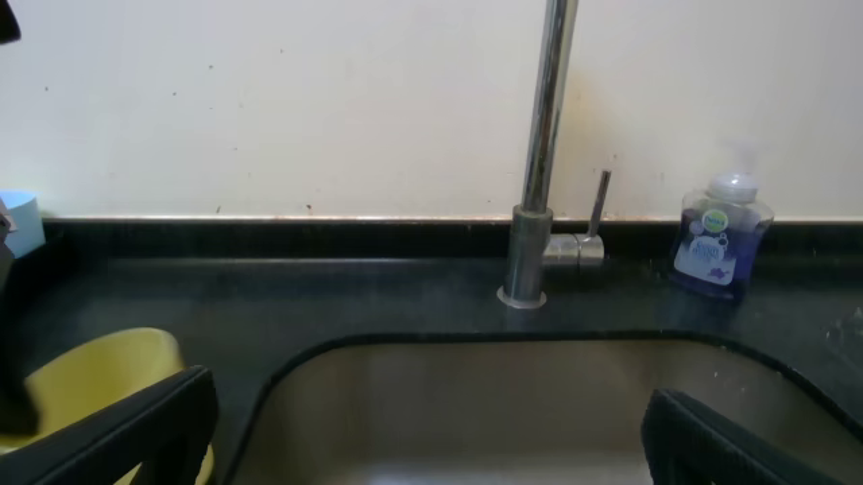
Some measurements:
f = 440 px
Straight-line range from the fingertips to the chrome faucet: 311 millimeters.
The side lever sits 372 millimeters from the gripper's fingertips.
The distance separating the blue soap bottle from the fingertips is 446 millimeters.
